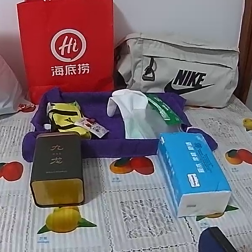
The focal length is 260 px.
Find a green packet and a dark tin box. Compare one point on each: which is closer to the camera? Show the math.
Green packet: pixel (162, 110), depth ~ 54.9 cm
Dark tin box: pixel (57, 169), depth ~ 38.9 cm
Depths: 38.9 < 54.9
Answer: dark tin box
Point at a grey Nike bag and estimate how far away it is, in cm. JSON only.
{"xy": [179, 70], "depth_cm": 62.3}
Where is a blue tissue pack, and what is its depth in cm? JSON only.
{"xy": [194, 176], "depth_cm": 38.2}
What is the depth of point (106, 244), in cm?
35.8
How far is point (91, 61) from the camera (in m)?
0.62
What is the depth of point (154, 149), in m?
0.51
